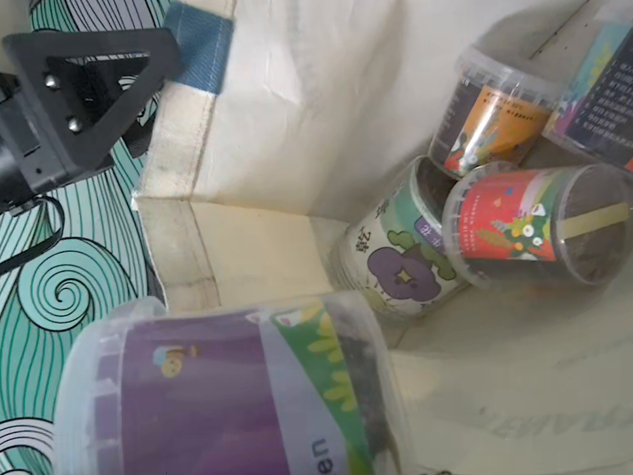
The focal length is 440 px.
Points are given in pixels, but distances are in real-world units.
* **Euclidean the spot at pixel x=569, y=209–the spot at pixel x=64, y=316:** 694 mm
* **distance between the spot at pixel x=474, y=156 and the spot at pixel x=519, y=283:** 78 mm
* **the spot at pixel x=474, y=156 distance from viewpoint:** 296 mm
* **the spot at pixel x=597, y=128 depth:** 247 mm
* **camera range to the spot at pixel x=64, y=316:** 661 mm
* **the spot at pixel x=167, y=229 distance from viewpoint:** 244 mm
